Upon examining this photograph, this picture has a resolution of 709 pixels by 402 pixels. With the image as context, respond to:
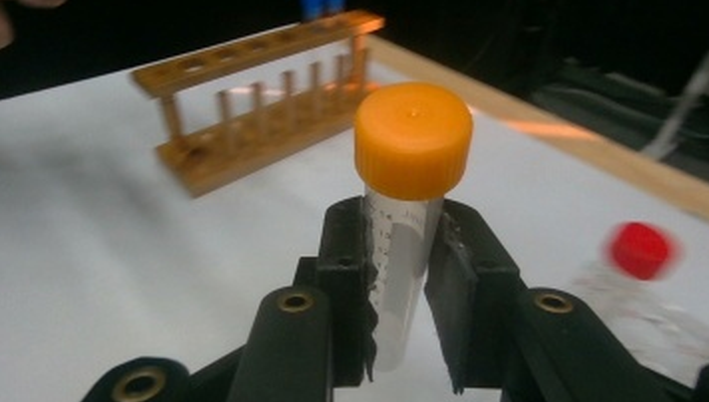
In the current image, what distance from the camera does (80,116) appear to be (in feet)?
1.419

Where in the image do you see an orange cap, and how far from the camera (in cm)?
(413, 140), 5.8 cm

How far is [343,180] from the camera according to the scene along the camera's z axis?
0.375 metres

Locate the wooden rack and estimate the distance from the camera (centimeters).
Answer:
(263, 114), 36.4 centimeters

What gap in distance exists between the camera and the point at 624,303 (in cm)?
16.5

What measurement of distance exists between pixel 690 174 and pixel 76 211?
177.9 cm

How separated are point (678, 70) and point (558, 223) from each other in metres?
1.960

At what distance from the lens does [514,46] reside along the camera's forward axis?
1543 millimetres

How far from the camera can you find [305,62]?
548 mm

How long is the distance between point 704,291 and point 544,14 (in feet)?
4.937

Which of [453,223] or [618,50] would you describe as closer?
[453,223]

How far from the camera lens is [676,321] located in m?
0.279

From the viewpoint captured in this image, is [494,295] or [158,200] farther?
[158,200]

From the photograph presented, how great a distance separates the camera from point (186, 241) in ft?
1.028

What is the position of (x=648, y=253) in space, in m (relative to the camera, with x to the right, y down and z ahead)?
(0.103, 0.018, 0.150)

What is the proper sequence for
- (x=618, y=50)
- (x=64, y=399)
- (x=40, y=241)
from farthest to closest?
(x=618, y=50) → (x=40, y=241) → (x=64, y=399)

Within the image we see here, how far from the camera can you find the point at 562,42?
5.596ft

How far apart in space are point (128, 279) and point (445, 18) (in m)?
1.471

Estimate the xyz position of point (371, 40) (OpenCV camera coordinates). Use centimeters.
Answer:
(2.6, -24.3, 66.3)
